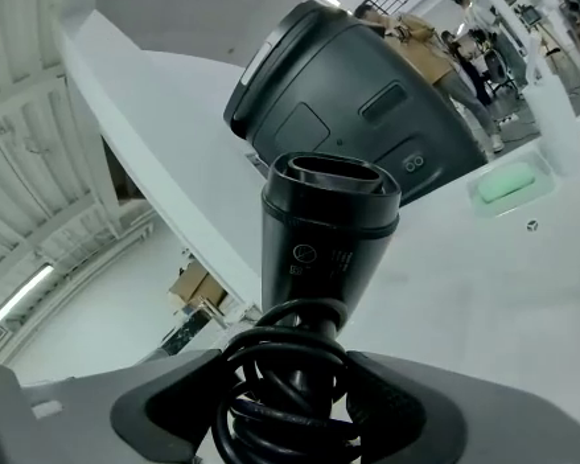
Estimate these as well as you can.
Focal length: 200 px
measured depth of the spot at pixel (286,132) (cm):
57.0
nearer to lens (the spot at pixel (389,155) / the spot at pixel (151,242)):
spot at pixel (389,155)
nearer of the spot at pixel (463,204) and the spot at pixel (256,93):
spot at pixel (463,204)
measured depth of the spot at pixel (126,212) (cm):
254.7
camera depth of the spot at pixel (120,335) (cm):
245.8
true distance the spot at pixel (256,93) to the spot at pixel (126,212) (cm):
314.4
